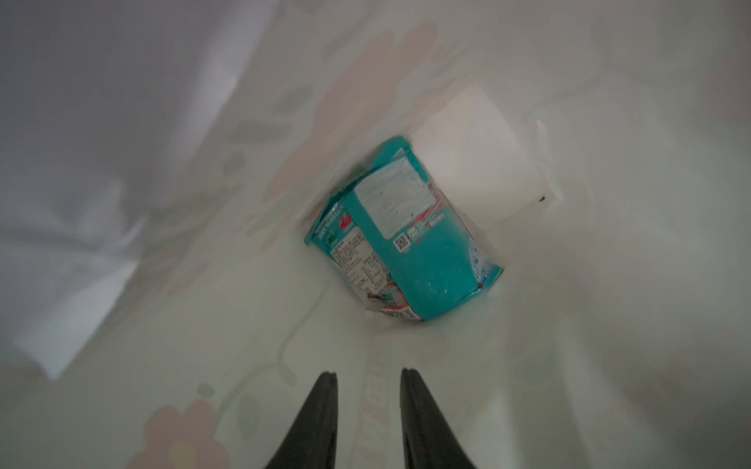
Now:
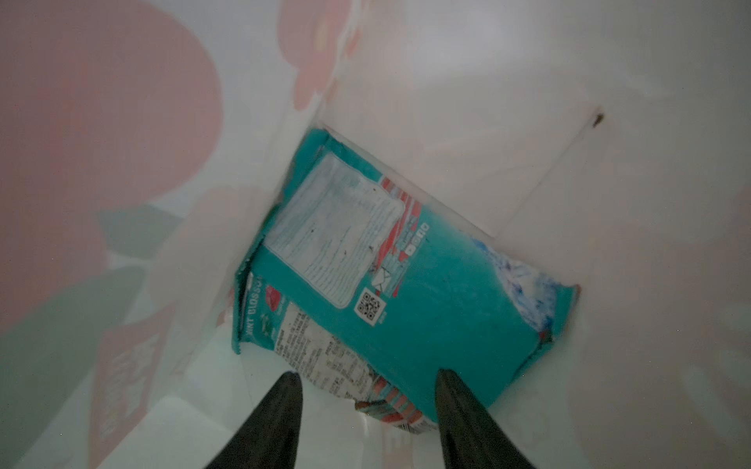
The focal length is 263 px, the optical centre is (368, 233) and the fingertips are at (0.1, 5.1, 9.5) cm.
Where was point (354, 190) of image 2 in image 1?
[412, 182]
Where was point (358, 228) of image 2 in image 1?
[408, 202]
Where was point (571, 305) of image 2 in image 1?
[496, 275]
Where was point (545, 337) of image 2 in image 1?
[480, 285]
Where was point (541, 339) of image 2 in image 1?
[478, 286]
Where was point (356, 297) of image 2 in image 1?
[396, 236]
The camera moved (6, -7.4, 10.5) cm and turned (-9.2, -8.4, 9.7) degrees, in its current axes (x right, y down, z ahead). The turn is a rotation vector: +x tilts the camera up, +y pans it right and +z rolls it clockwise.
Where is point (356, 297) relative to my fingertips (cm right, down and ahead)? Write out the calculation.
Match in image 1: (396, 236)
Lens distortion: small
Corrected for the turn = (396, 236) rotated by (9.2, 8.4, -9.7) degrees = (433, 185)
Disparity in y = 185 − 297 = -112 px
Pixels from centre = 185 − 233 = -48 px
Depth = (focal length × move down − pixels from centre × move ahead) ÷ disparity = (263 × (-7.4) − (-48) × 10.5) ÷ (-112) = (-1946.2 − (-504)) ÷ (-112) = -1442.2 ÷ (-112) = 12.9 cm
Right of the camera ≈ -0.5 cm
Down from the camera ≈ 2.9 cm
From the fingertips = (right, down, depth) − fingertips = (-0.5, 2.9, 12.9) − (0.1, 5.1, 9.5) = (-0.6, -2.2, 3.4) cm
Between the fingers? no
